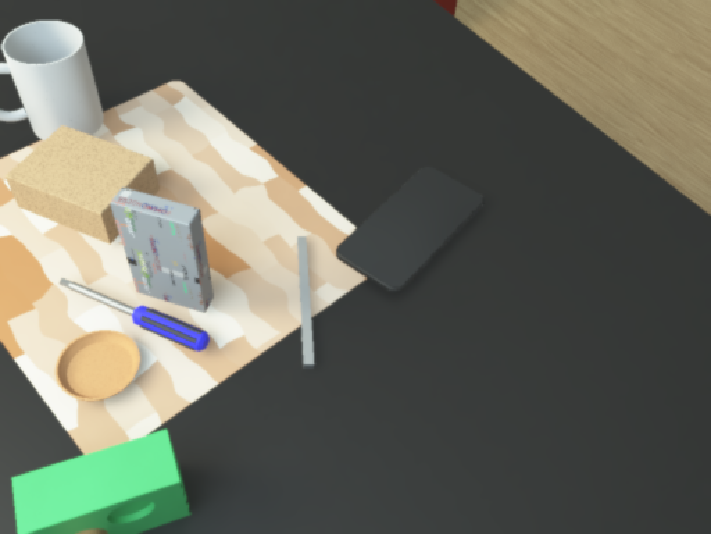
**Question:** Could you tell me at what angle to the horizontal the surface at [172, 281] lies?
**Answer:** 90 degrees

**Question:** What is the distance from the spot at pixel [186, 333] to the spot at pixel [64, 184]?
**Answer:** 0.19 meters

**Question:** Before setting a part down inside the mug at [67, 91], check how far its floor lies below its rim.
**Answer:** 0.09 meters

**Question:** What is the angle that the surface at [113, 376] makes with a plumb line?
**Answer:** 90 degrees

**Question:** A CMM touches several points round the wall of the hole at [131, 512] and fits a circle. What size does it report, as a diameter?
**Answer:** 0.03 meters

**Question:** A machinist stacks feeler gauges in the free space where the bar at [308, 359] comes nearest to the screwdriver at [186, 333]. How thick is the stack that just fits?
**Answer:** 0.08 meters

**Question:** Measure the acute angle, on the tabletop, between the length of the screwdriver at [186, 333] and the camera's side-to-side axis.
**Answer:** 24 degrees

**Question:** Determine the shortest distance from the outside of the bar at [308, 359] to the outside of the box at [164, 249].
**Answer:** 0.07 meters

